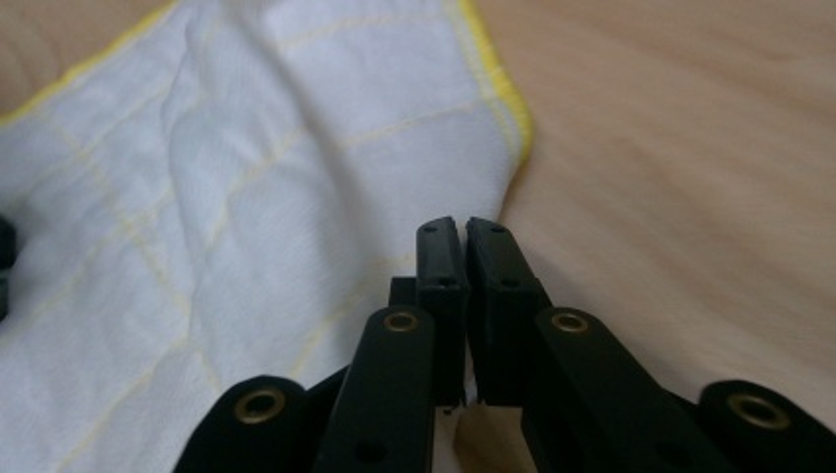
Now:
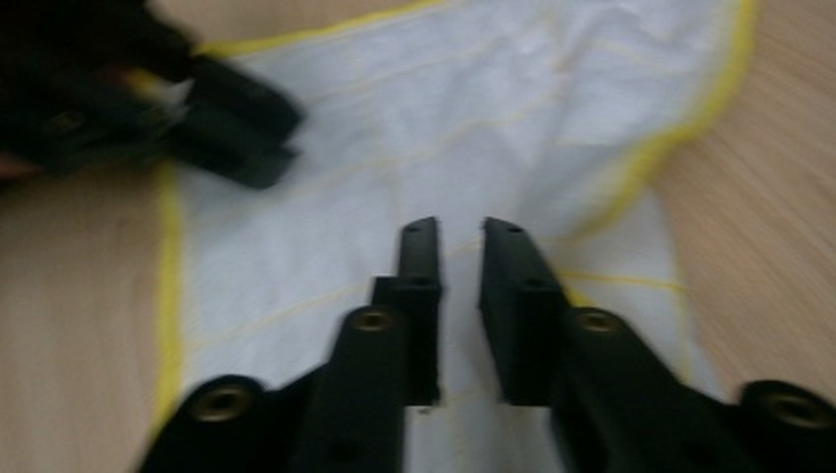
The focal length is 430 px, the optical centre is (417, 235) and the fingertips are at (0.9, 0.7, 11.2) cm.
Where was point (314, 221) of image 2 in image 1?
[73, 332]
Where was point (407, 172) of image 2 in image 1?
[158, 221]
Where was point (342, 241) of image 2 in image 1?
[105, 340]
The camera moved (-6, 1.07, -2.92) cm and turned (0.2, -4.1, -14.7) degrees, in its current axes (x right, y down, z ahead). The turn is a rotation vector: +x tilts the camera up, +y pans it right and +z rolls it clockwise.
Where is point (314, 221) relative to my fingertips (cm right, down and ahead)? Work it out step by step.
In image 1: (73, 332)
Lens distortion: small
Without the rotation = (73, 332) rotated by (-0.2, 4.1, 14.7) degrees = (108, 246)
Shift in x = 108 - 314 = -206 px
Pixels from centre = 108 - 417 = -309 px
Depth = (focal length * move right - pixels from centre * move ahead) / shift = (430 * (-6) - (-309) * (-2.92)) / (-206) = (-2580 - 902.28) / (-206) = -3482.28 / (-206) = 16.9 cm
Right of the camera = (x - centre x) * depth / focal length = (314 - 417) * 16.9 / 430 = -4.0 cm
Down from the camera = (y - centre y) * depth / focal length = (221 - 235) * 16.9 / 430 = -0.6 cm
Offset = (right, down, depth) - fingertips = (-4.0, -0.6, 16.9) - (0.9, 0.7, 11.2) = (-4.9, -1.3, 5.7) cm
Would closing now pinch that exact spot? no
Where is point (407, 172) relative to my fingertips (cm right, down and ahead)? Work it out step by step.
In image 1: (158, 221)
Lens distortion: small
Without the rotation = (158, 221) rotated by (-0.2, 4.1, 14.7) degrees = (209, 164)
Shift in x = 209 - 407 = -198 px
Pixels from centre = 209 - 417 = -208 px
Depth = (focal length * move right - pixels from centre * move ahead) / shift = (430 * (-6) - (-208) * (-2.92)) / (-198) = (-2580 - 607.36) / (-198) = -3187.36 / (-198) = 16.1 cm
Right of the camera = (x - centre x) * depth / focal length = (407 - 417) * 16.1 / 430 = -0.4 cm
Down from the camera = (y - centre y) * depth / focal length = (172 - 235) * 16.1 / 430 = -2.4 cm
Offset = (right, down, depth) - fingertips = (-0.4, -2.4, 16.1) - (0.9, 0.7, 11.2) = (-1.3, -3.1, 4.9) cm
Would closing now pinch that exact spot? no
